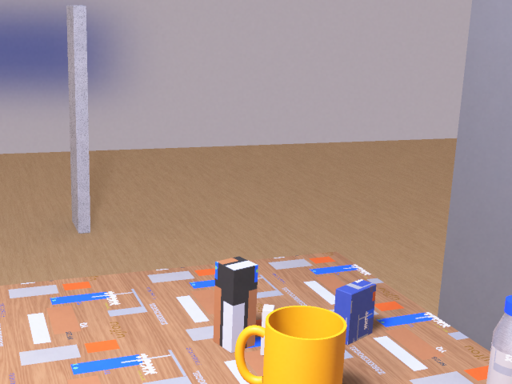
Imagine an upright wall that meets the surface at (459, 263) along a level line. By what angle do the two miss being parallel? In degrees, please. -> 0
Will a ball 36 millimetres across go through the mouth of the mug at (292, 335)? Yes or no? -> yes
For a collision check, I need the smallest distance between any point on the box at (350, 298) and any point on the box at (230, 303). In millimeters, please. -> 102
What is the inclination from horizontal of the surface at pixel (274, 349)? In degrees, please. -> 90
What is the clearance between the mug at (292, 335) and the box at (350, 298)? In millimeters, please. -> 121
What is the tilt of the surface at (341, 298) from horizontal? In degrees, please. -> 90
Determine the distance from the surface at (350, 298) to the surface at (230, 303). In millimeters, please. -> 148
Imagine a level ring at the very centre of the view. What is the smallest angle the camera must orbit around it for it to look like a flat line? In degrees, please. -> 14
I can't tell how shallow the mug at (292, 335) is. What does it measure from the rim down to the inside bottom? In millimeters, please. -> 93
